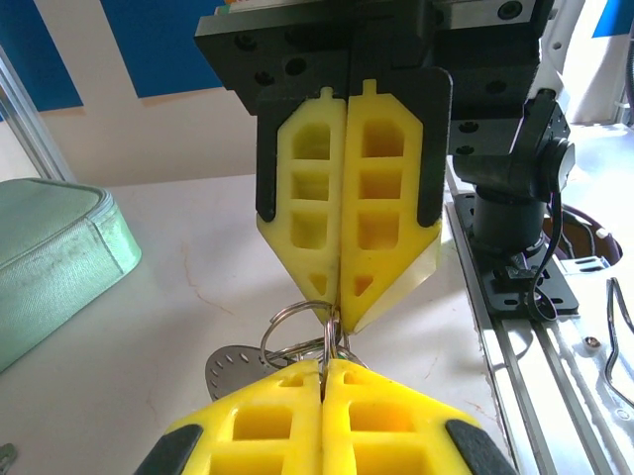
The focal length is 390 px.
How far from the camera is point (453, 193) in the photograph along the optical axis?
485mm

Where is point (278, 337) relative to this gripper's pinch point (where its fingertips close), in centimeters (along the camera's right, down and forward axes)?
(-3.6, 5.4, 25.1)

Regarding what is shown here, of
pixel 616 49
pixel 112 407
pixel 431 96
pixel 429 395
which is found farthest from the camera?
pixel 616 49

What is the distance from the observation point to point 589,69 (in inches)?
22.51

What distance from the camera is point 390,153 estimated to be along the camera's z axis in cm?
10.6

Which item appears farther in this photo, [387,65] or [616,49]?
[616,49]

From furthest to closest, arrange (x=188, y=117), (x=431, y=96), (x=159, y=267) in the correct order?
(x=188, y=117), (x=159, y=267), (x=431, y=96)

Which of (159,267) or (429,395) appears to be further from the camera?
(159,267)

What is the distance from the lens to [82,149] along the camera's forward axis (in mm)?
761

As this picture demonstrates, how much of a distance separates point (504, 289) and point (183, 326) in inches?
11.70

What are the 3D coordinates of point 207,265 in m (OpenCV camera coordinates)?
(-0.127, 0.033, 0.450)

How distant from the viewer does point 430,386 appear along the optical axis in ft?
0.928

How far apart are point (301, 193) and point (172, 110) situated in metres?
0.668

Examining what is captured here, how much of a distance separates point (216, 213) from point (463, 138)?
0.451 meters

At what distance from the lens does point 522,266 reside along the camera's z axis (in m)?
0.351

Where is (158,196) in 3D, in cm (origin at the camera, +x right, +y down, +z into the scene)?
(-25.7, -6.5, 62.7)

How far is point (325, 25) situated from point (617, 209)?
453mm

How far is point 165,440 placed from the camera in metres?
0.062

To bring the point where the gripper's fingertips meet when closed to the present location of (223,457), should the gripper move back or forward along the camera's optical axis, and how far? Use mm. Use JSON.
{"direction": "back", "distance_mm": 35}

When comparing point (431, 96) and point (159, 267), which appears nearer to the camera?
point (431, 96)

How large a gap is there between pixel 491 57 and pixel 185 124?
2.207 ft

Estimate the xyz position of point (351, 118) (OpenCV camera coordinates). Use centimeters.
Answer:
(0.9, -3.0, 9.9)

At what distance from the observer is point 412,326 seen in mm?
331

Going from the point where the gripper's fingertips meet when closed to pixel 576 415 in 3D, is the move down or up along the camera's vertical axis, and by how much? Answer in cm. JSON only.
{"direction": "down", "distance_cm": 8.1}

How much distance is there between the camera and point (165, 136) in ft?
2.364

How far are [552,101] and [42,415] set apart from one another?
46.8 cm

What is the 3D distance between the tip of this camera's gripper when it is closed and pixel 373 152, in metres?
0.060
